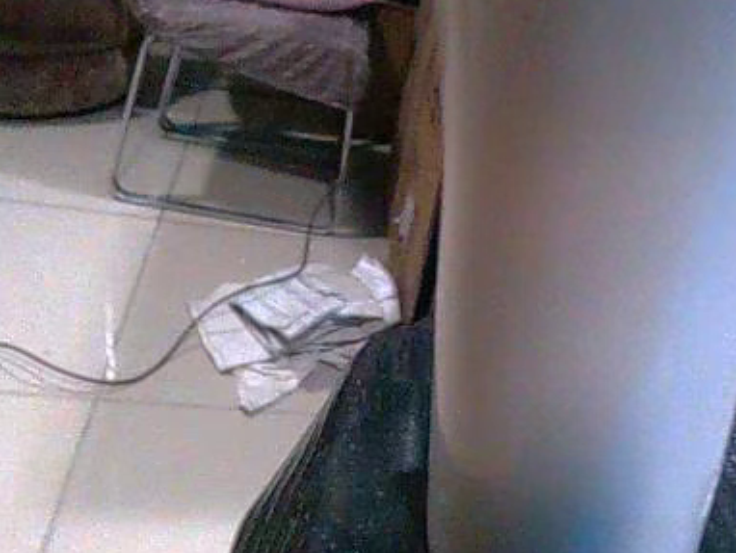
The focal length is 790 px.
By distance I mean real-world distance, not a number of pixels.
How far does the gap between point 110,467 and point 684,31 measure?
3.335 ft

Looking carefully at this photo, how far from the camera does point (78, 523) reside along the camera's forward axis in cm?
90.7

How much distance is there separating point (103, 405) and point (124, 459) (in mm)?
100

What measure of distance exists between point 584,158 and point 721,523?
0.033 m

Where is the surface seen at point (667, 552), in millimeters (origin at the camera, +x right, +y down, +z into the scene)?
(21, 20, 54)

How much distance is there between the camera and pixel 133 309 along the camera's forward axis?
1.232 m

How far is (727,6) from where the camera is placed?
0.046m

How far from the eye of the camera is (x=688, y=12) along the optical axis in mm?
46

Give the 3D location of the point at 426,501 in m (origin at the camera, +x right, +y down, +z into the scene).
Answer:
(0.005, 0.018, 0.061)

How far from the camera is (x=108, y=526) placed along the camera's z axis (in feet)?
2.987

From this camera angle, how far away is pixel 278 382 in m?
1.136

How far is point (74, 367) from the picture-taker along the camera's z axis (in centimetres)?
110.5

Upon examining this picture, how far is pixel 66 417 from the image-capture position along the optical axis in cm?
102.9

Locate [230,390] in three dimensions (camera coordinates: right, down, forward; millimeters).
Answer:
(-190, 159, 1119)

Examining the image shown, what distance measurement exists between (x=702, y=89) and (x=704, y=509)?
30 millimetres

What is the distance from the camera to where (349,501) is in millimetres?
62
